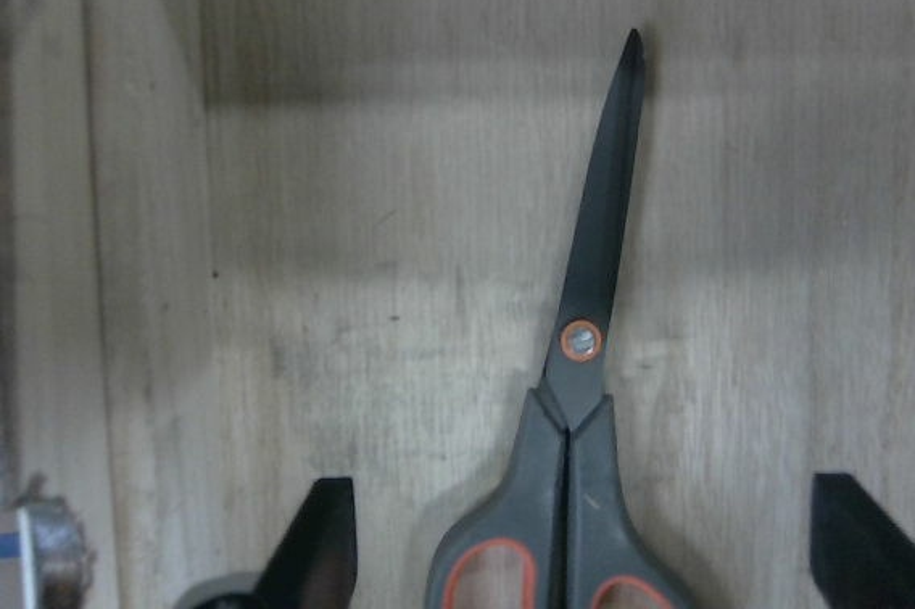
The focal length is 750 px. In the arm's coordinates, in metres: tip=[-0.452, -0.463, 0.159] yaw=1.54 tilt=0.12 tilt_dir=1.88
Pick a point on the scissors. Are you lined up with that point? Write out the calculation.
Scissors: at (556, 511)
Spot straight below the gripper: (552, 437)
Gap right in the image ≈ 0.001 m
Gap up in the image ≈ -0.020 m
Image right, in the arm's axes = (cos(yaw), sin(yaw)) = (cos(1.54), sin(1.54)) = (0.031, 1.000)
Image up, in the arm's axes = (-sin(yaw), cos(yaw)) = (-1.000, 0.031)
Move = gap right * image right + gap up * image up = 0.001 * (0.031, 1.000) + (-0.020) * (-1.000, 0.031) = (0.020, 0.000) m
Goal = tip + move = (-0.452, -0.463) + (0.020, 0.000) = (-0.432, -0.463) m
Length of the move = sqrt(0.020^2 + 0.000^2) = 0.02000 m
Lined up (within 0.02 m)? 0.02000 >= 0.02, so no
